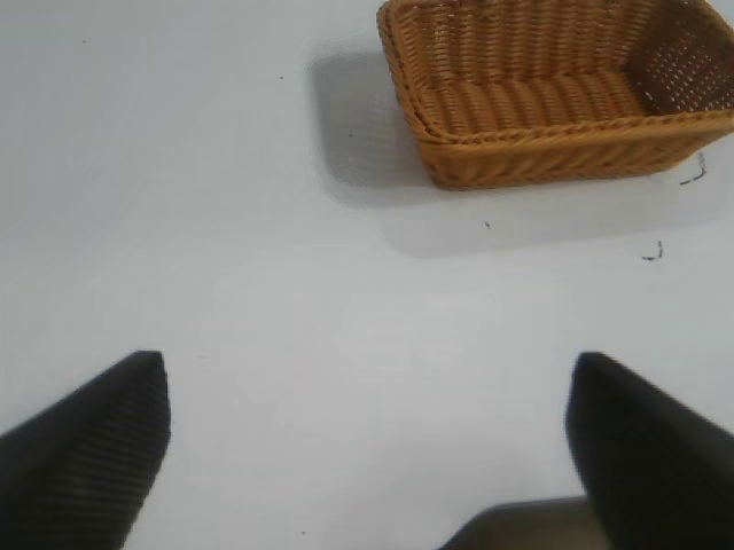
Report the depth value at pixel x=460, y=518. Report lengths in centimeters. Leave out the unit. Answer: 30.9
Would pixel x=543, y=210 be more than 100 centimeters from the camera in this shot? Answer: No
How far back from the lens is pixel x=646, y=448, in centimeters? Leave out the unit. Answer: 9.5
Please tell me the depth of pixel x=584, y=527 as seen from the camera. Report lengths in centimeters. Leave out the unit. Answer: 30.6
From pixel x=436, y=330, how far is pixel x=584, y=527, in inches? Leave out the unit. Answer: 5.2
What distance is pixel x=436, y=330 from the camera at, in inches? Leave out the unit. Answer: 14.7
